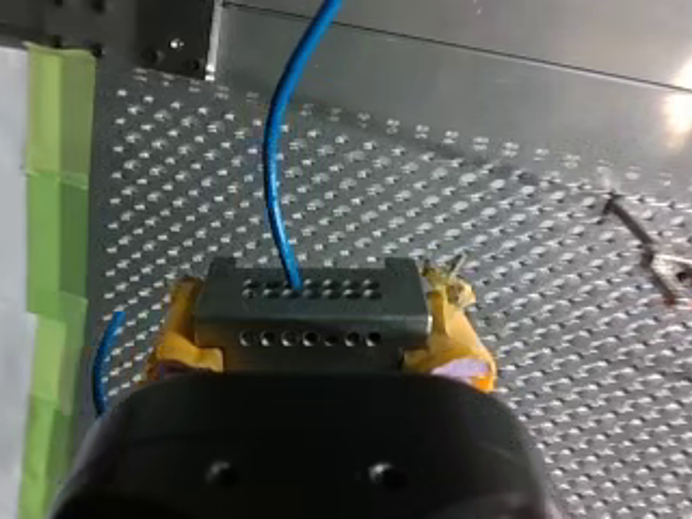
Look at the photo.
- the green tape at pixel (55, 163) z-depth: 47.5 centimeters
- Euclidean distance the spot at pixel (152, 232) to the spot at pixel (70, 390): 17.4 centimeters
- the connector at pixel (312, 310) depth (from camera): 11.9 centimeters
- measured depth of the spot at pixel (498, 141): 43.7 centimeters
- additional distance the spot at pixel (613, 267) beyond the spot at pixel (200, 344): 34.2 centimeters
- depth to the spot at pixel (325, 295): 12.3 centimeters
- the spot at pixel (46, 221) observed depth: 49.3 centimeters
